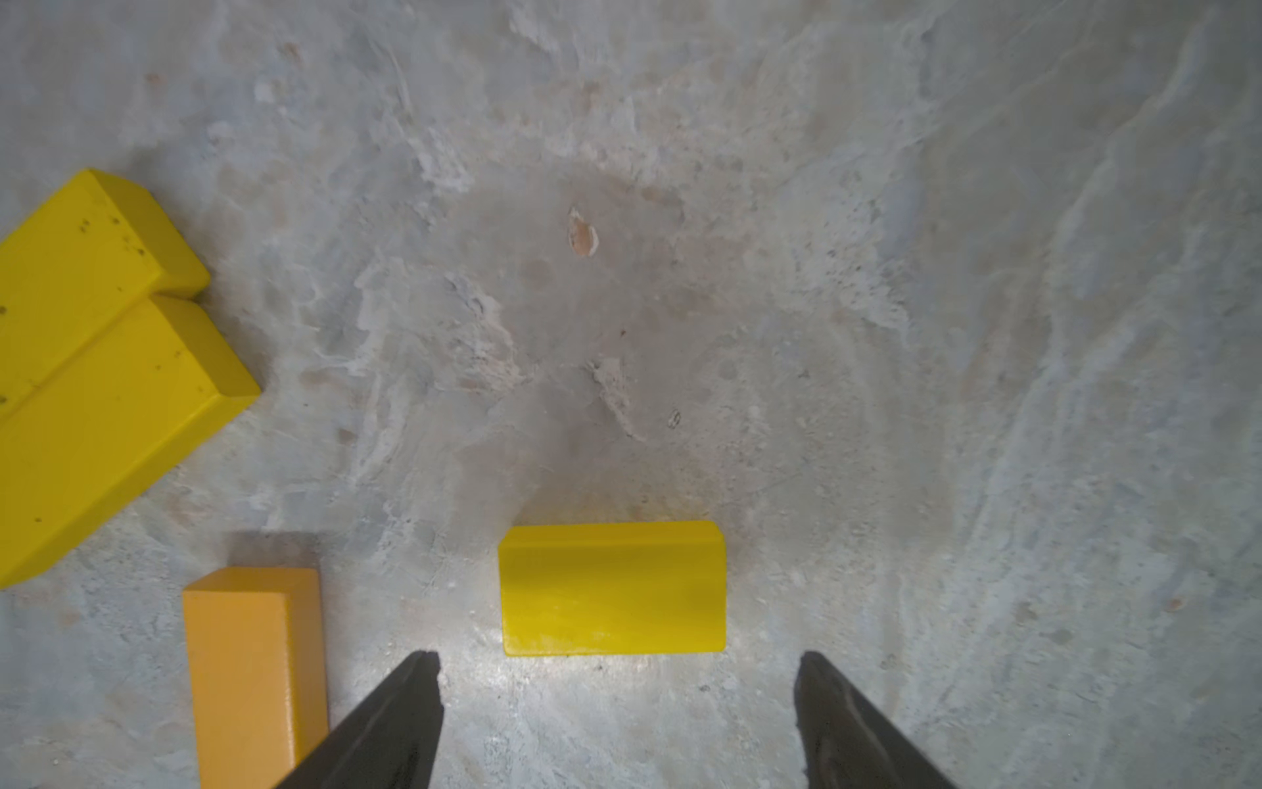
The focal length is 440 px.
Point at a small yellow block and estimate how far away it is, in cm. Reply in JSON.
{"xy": [612, 586], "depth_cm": 11.4}
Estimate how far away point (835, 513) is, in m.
0.13
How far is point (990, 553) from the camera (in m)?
0.13
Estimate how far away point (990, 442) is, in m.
0.13
